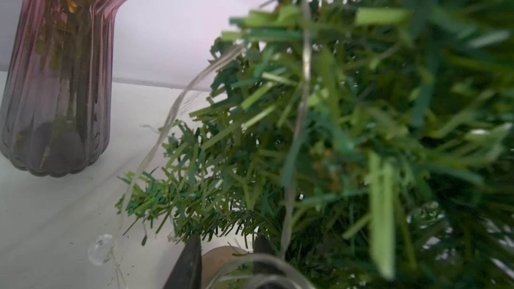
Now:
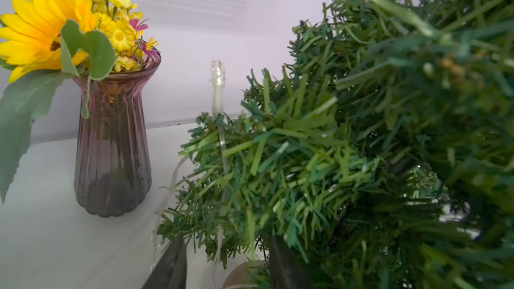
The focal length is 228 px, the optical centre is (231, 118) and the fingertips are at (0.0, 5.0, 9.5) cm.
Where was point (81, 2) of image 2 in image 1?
out of view
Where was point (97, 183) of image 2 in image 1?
[32, 132]
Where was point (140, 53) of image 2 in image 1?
out of view
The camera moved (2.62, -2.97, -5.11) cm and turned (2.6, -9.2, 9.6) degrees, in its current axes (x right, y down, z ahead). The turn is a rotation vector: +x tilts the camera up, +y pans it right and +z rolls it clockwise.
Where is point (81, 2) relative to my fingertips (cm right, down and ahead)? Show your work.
Match in image 1: out of view, so can't triangulate
Estimated depth: about 17.1 cm
Right of the camera: about -11.3 cm
Down from the camera: about -8.1 cm
Offset = (right, down, depth) - fingertips = (-11.3, -8.1, 17.1) - (0.0, 5.0, 9.5) = (-11.3, -13.1, 7.6) cm
If I closed now, would that point be between the fingertips? no
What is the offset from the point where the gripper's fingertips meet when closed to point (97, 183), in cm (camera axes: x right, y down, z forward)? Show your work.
Match in image 1: (32, 132)
Lens distortion: small, but non-square pixels can throw off triangulation
Estimated depth: about 29.0 cm
Right of the camera: about -17.0 cm
Down from the camera: about 7.8 cm
Offset = (right, down, depth) - fingertips = (-17.0, 7.8, 29.0) - (0.0, 5.0, 9.5) = (-17.0, 2.8, 19.5) cm
If I closed now, would that point be between the fingertips? no
